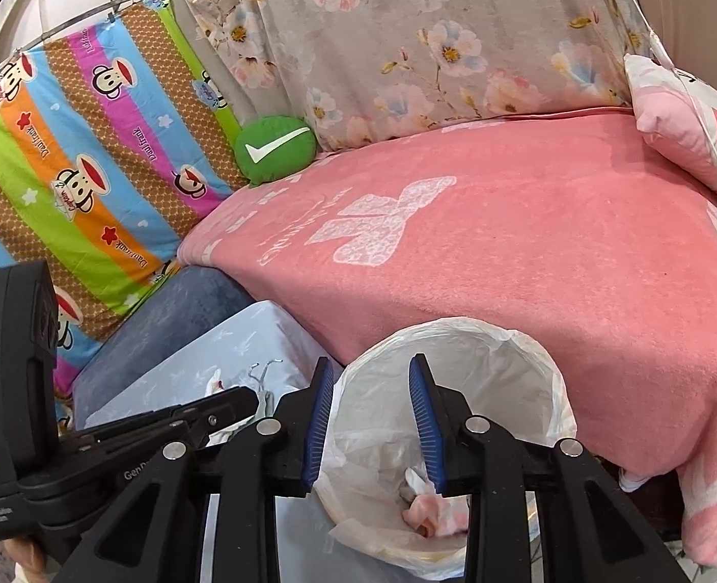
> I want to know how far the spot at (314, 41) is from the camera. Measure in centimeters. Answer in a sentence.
By my estimate, the spot at (314, 41) is 80.2 centimeters from the camera.
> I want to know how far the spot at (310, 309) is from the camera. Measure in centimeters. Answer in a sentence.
By my estimate, the spot at (310, 309) is 55.6 centimeters from the camera.
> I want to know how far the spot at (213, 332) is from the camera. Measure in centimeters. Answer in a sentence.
By my estimate, the spot at (213, 332) is 58.3 centimeters from the camera.
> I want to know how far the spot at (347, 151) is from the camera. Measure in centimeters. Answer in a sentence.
By my estimate, the spot at (347, 151) is 109.7 centimeters from the camera.
